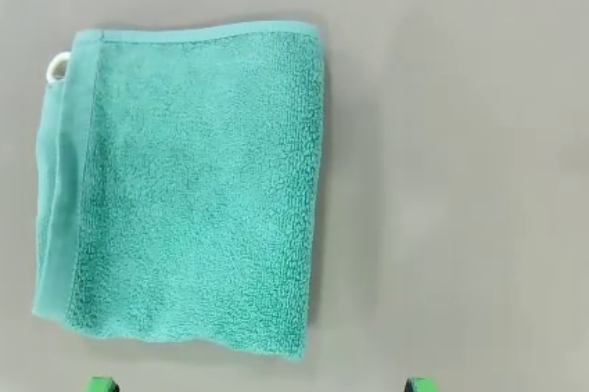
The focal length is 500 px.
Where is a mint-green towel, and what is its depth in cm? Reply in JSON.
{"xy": [179, 148], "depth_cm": 29.7}
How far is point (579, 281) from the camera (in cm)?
26.5
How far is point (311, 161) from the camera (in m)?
0.281
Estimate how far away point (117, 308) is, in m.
0.309
